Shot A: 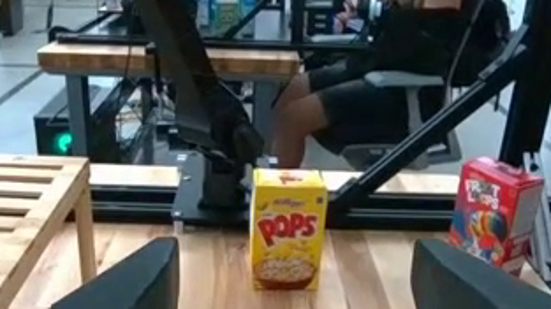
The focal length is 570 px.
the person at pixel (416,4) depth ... 1.79 m
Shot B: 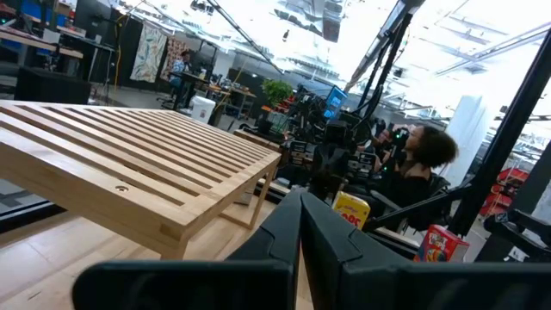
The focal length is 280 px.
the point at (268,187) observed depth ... 0.56 m
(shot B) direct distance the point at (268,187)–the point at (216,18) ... 5.63 m
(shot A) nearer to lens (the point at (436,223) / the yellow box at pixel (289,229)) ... the yellow box at pixel (289,229)
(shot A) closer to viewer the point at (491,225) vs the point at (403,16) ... the point at (491,225)
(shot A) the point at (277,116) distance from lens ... 1.87 m
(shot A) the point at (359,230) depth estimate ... 0.73 m
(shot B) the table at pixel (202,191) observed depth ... 0.24 m
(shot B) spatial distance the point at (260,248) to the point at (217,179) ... 0.22 m
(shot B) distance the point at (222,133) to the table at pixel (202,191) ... 0.32 m
